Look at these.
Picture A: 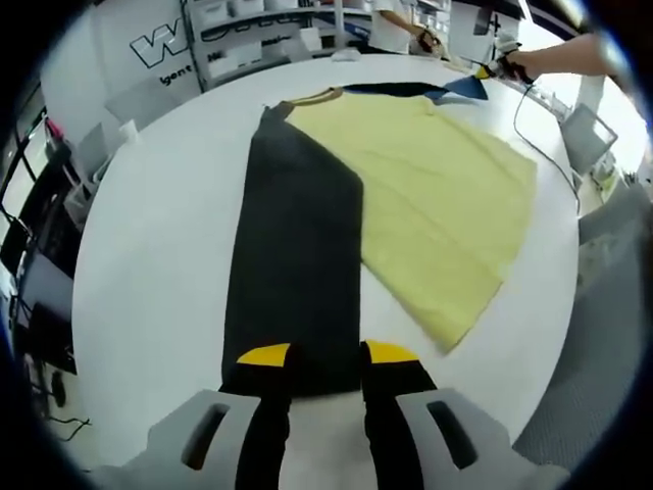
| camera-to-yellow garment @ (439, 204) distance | 18 cm |
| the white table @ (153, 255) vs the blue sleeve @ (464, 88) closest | the white table |
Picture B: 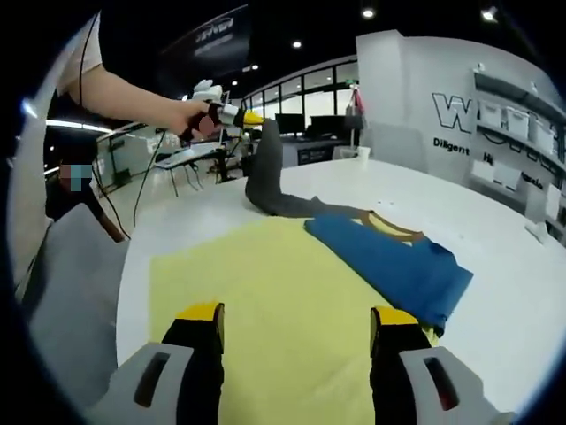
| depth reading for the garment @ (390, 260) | 25 cm |
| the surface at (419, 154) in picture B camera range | 105 cm |
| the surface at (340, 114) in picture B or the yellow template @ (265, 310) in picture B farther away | the surface at (340, 114) in picture B |
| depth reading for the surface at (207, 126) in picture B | 34 cm |
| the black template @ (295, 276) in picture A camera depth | 15 cm |
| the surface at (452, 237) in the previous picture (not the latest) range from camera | 16 cm |
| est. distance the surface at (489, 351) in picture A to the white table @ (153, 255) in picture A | 31 cm |
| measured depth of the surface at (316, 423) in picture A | 10 cm |
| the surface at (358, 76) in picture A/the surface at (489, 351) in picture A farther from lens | the surface at (358, 76) in picture A |
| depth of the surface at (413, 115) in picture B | 178 cm |
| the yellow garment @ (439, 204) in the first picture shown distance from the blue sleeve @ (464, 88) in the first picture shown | 44 cm |
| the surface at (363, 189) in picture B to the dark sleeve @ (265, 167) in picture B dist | 30 cm |
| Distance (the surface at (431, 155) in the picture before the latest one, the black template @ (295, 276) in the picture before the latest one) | 21 cm |
